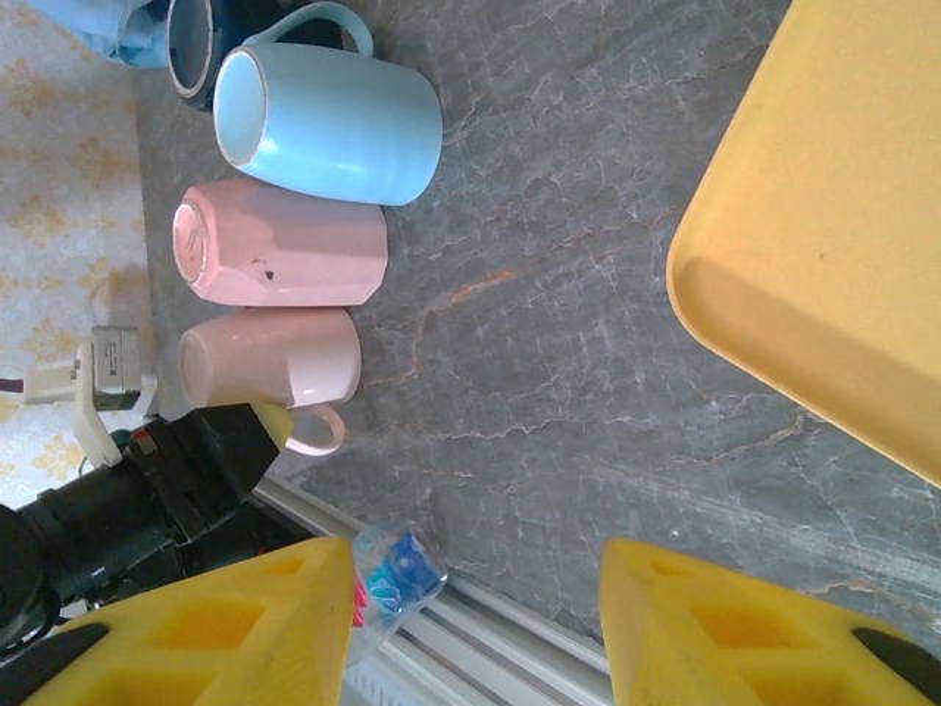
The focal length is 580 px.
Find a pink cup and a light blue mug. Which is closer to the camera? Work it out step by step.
Pink cup: pixel (256, 243), depth ≈ 32.0 cm
Light blue mug: pixel (318, 121), depth ≈ 28.2 cm
Compare the depths: 28.2 < 32.0
Closer to the camera: light blue mug
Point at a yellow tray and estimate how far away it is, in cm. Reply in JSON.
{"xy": [804, 264], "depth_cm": 21.2}
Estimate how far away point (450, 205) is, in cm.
33.8
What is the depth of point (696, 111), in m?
0.236
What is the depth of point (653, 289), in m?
0.258
